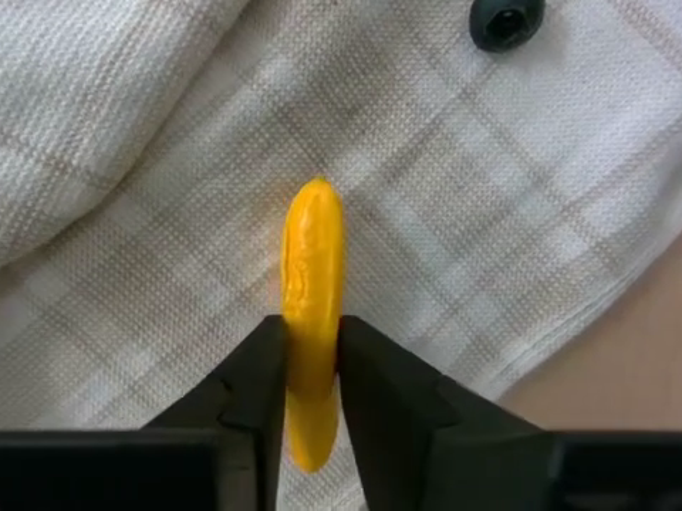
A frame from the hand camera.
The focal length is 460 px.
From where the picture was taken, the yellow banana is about 3.9 in away.
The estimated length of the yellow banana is 2.6 in.
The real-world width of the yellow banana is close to 0.4 in.
